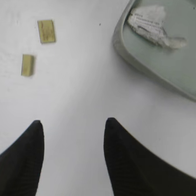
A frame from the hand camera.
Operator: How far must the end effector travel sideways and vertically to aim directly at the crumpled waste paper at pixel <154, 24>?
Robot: 11.6 centimetres right, 3.9 centimetres up
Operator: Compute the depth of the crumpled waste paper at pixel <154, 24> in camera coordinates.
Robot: 28.8 centimetres
